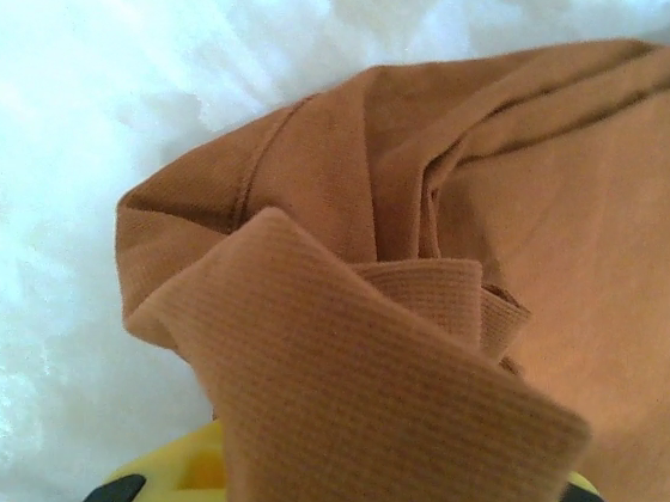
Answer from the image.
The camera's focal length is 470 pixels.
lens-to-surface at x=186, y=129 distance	4.3 in
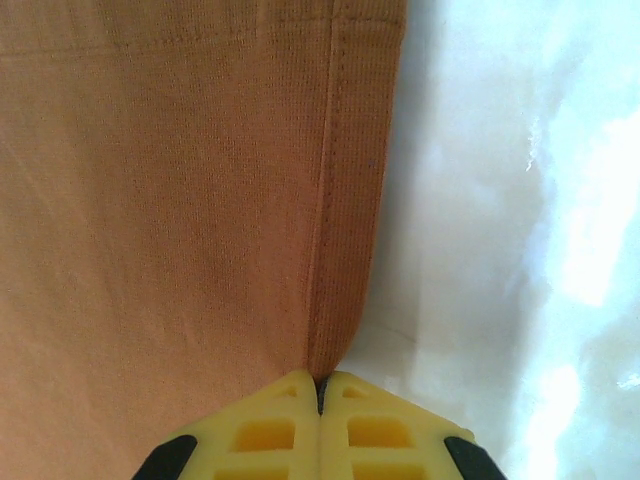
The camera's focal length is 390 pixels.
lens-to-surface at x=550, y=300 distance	3.4 in
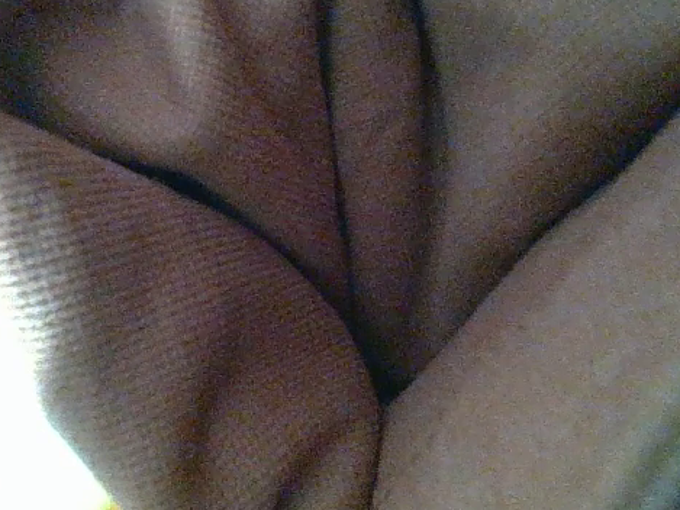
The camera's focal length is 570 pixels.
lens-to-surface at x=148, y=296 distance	2.5 in
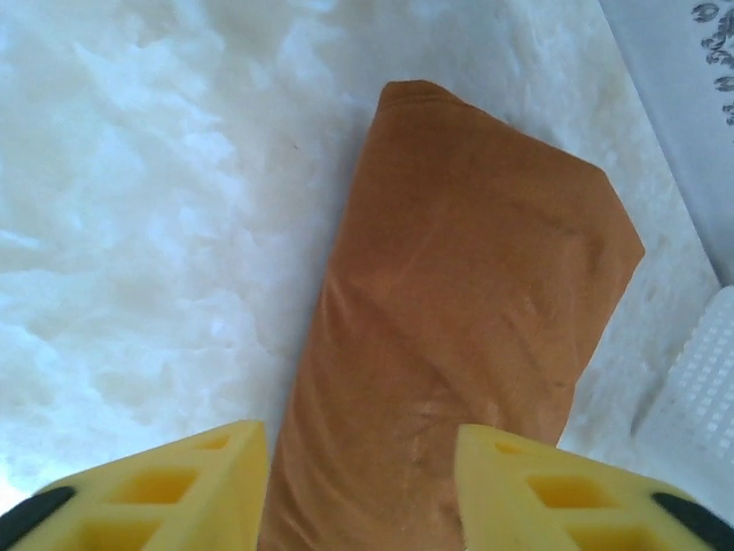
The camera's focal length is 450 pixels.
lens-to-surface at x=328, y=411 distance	8.2 in
